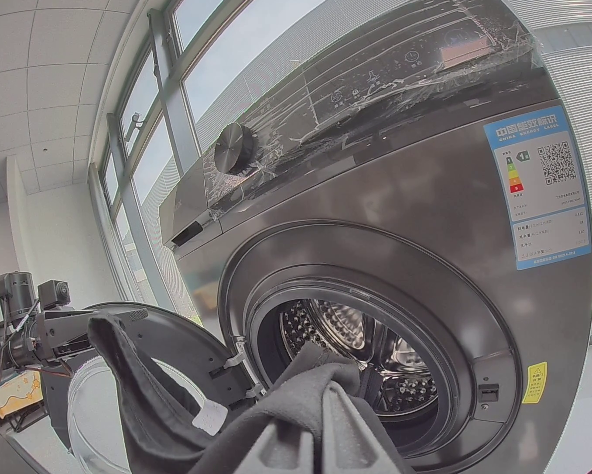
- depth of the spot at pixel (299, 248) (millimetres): 247
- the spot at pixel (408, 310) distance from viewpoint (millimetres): 191
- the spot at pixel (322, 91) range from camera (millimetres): 182
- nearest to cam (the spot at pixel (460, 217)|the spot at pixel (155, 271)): spot at pixel (460, 217)
